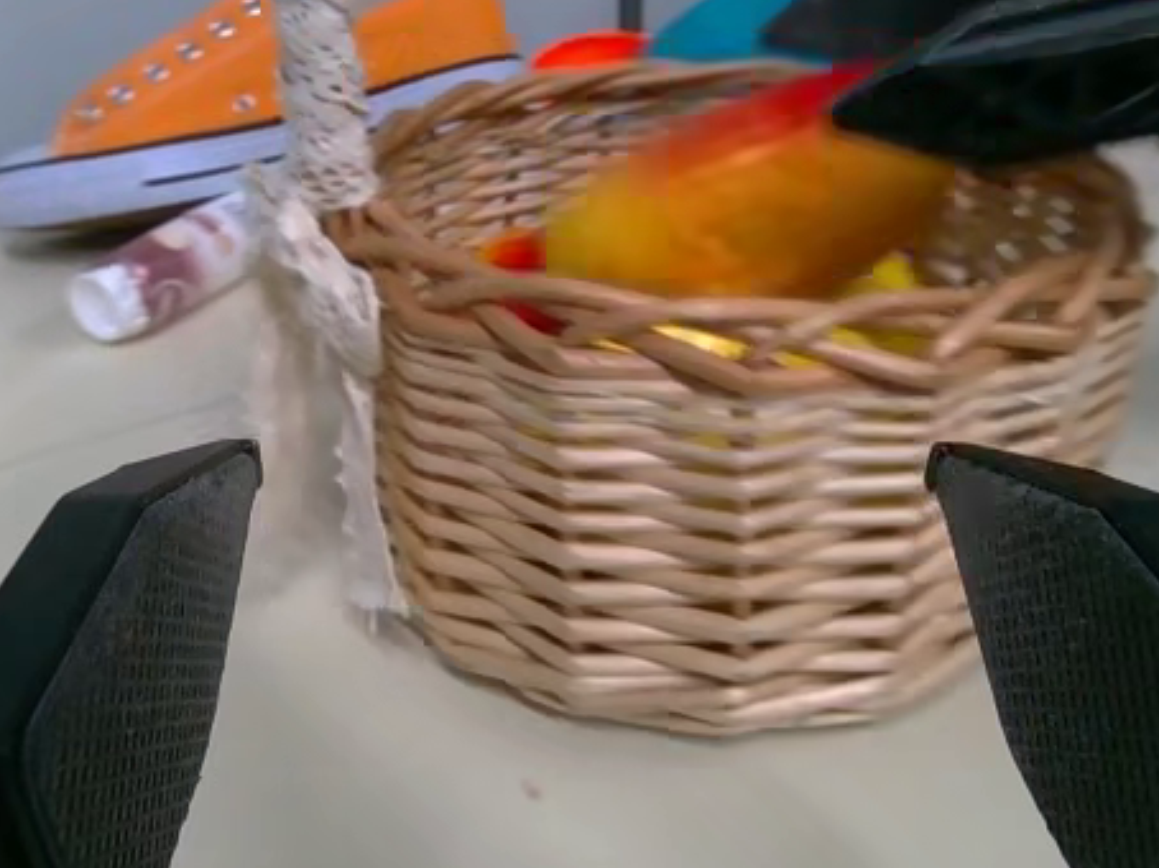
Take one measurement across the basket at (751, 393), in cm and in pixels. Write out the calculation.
True size: about 15.8 cm
Edge pixels: (379, 427), (1134, 359)
Size in the image = sqrt((1134 - 379)^2 + (427 - 359)^2) = 758 px
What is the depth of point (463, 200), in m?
0.32
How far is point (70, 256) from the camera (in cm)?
49.6
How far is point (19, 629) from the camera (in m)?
0.07
